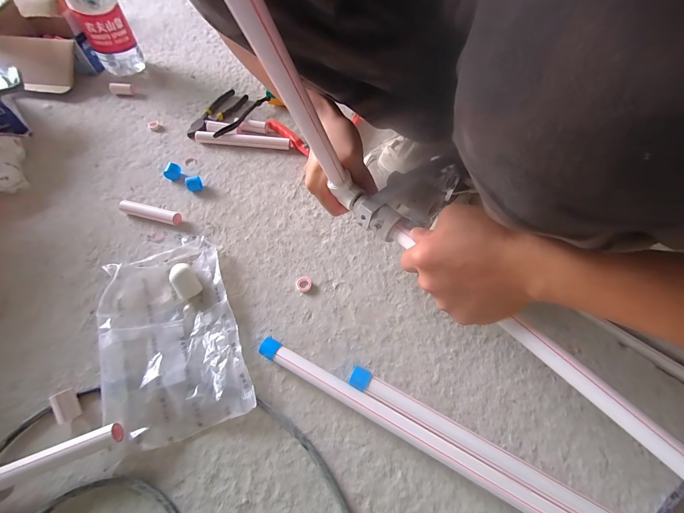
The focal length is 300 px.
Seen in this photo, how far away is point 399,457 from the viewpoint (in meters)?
0.324

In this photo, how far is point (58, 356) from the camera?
367 millimetres

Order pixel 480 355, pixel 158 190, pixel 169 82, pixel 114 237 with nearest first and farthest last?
pixel 480 355 < pixel 114 237 < pixel 158 190 < pixel 169 82

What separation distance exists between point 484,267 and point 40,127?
0.815m

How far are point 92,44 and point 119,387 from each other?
715mm

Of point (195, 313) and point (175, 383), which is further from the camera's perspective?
point (195, 313)

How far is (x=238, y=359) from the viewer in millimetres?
362

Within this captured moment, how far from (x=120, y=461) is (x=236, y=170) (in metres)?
0.436

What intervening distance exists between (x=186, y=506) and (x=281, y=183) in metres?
0.443

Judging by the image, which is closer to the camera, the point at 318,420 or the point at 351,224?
the point at 318,420

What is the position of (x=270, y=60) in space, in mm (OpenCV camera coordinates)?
(-49, -136, 209)

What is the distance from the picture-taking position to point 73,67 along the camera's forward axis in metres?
0.640

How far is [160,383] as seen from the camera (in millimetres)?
346

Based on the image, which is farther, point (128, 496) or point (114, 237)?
point (114, 237)

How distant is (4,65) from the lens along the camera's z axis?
26.07 inches

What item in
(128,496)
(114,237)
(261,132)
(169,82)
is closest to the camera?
(128,496)

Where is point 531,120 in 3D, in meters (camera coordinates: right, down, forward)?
(0.049, -0.035, 0.078)

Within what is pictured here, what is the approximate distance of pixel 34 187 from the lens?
0.495m

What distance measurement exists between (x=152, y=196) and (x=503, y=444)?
24.08 inches

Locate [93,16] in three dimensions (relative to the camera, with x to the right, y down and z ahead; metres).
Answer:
(-0.491, -0.475, 0.596)

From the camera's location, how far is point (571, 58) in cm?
6.5

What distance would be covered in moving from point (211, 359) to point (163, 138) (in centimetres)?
45.7

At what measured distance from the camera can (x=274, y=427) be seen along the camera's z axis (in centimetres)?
33.5
